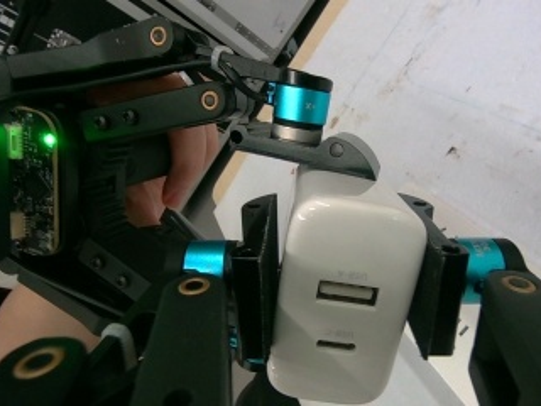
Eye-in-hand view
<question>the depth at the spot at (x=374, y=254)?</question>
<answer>The spot at (x=374, y=254) sits about 76 mm away.</answer>
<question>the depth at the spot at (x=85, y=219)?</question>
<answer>The spot at (x=85, y=219) sits about 127 mm away.</answer>
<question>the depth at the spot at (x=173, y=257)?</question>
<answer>The spot at (x=173, y=257) sits about 84 mm away.</answer>
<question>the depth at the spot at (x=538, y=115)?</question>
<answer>The spot at (x=538, y=115) sits about 250 mm away.</answer>
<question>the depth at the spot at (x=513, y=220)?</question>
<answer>The spot at (x=513, y=220) sits about 240 mm away.</answer>
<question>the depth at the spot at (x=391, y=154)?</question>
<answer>The spot at (x=391, y=154) sits about 347 mm away.</answer>
